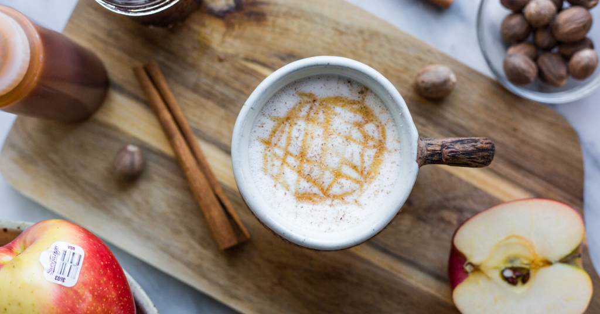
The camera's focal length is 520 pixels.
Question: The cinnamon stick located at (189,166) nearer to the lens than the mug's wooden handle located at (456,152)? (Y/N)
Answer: N

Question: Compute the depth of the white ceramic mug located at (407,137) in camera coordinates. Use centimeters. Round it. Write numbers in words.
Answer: twenty-five centimetres

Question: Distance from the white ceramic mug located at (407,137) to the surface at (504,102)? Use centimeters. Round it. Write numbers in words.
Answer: ten centimetres

